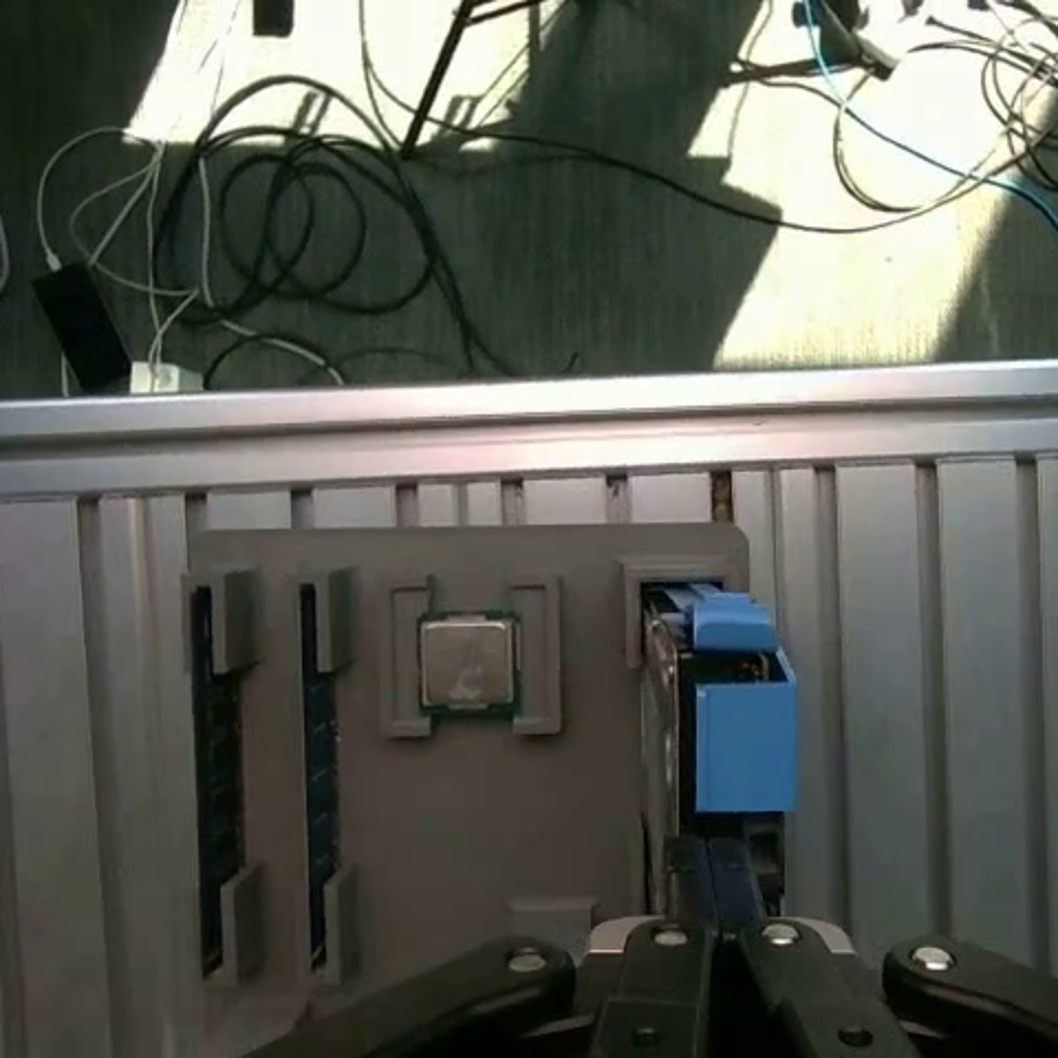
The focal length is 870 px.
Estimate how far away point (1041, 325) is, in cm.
119.3
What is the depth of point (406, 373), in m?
1.16
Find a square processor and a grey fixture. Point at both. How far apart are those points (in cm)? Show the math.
Square processor: at (468, 664), depth: about 31.2 cm
Grey fixture: at (585, 818), depth: about 32.7 cm
Offset in the image plane: about 7.3 cm
Depth offset = 32.7 - 31.2 = 1.5 cm
Total distance = sqrt(offset in the image plane^2 + depth offset^2) = sqrt(7.3^2 + 1.5^2) = 7.5 cm
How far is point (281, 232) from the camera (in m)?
1.15
